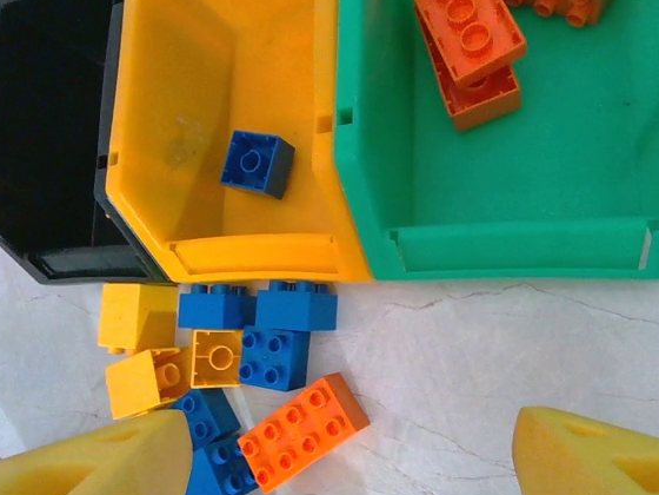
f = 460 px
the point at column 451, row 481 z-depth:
212 mm
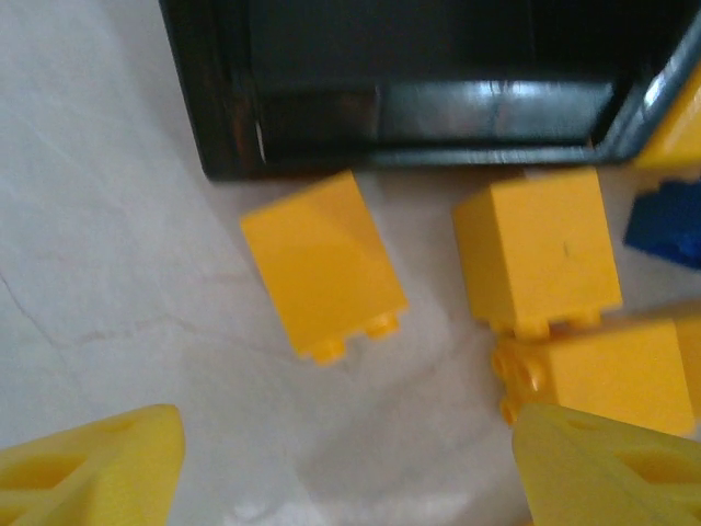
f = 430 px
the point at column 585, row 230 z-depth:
117 mm
